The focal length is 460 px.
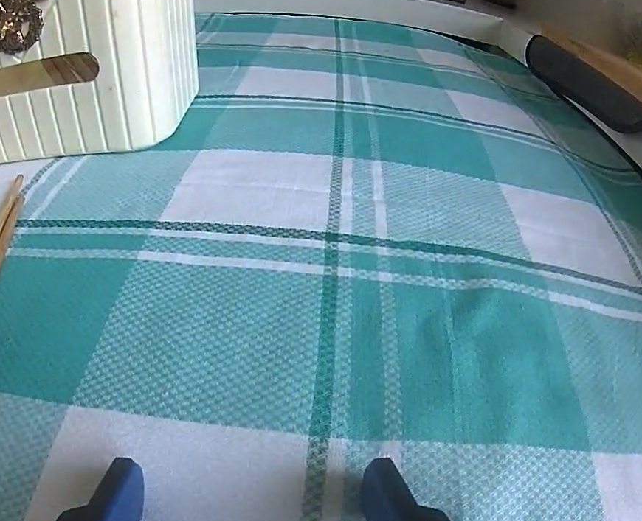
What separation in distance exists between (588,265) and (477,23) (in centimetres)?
52.8

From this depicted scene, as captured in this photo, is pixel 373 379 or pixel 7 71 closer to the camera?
pixel 373 379

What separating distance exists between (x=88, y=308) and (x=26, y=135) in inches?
6.14

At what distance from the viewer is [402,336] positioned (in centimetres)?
15.7

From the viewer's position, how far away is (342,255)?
7.41 inches

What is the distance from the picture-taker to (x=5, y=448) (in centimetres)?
10.4

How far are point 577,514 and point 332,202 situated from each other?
0.551 ft

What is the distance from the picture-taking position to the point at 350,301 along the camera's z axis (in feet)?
0.550

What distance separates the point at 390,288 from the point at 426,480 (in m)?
0.078

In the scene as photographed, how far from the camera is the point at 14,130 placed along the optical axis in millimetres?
226

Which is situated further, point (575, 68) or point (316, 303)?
point (575, 68)

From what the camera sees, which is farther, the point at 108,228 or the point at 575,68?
the point at 575,68

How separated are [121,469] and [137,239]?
0.113 metres

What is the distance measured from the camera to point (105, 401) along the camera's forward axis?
124mm

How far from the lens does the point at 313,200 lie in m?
0.218

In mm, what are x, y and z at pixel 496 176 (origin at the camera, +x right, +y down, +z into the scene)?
(108, -55, 263)

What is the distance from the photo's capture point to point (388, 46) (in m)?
0.501

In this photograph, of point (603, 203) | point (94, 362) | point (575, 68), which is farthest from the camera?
point (575, 68)

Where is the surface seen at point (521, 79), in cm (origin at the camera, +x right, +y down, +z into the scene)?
(25.3, -23.4, 49.7)

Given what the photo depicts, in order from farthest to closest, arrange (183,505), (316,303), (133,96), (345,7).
(345,7) > (133,96) > (316,303) > (183,505)

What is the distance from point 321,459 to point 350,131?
21.6cm

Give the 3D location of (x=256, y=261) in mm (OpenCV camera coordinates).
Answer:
(-25, 0, 179)

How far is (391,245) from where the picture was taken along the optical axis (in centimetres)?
19.6
